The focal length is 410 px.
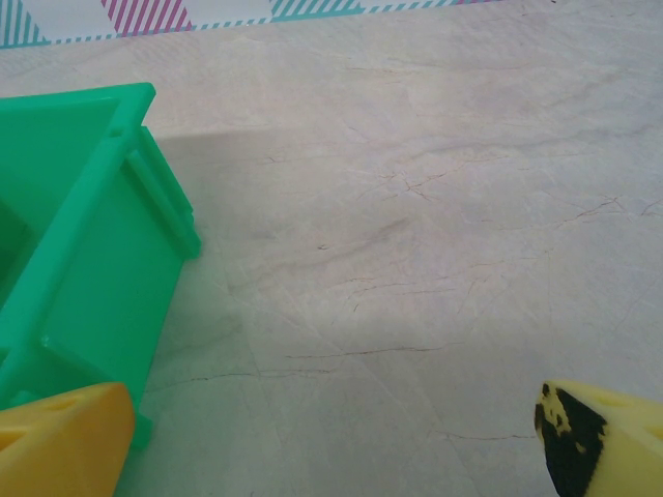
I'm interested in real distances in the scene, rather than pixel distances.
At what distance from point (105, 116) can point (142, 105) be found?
0.85 inches

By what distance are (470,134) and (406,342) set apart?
140 mm

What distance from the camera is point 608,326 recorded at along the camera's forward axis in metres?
0.160

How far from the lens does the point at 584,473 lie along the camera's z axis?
0.077 m

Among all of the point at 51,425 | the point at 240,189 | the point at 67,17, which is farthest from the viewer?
the point at 67,17

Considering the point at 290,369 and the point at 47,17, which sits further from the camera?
the point at 47,17

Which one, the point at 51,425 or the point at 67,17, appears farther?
the point at 67,17

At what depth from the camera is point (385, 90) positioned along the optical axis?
0.921 ft

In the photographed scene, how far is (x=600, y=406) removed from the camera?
2.95 inches

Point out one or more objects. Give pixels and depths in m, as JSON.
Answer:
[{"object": "green bin", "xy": [84, 238], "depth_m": 0.125}]

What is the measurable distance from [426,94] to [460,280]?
0.485ft

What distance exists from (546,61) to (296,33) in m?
0.202

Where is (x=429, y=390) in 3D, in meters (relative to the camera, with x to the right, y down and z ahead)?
(0.039, 0.054, 0.155)

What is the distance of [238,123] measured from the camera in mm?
281

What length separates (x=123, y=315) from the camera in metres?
0.157

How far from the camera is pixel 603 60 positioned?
268 millimetres

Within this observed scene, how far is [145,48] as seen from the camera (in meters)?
0.379

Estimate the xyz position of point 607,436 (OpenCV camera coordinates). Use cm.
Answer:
(4.9, 3.3, 7.0)
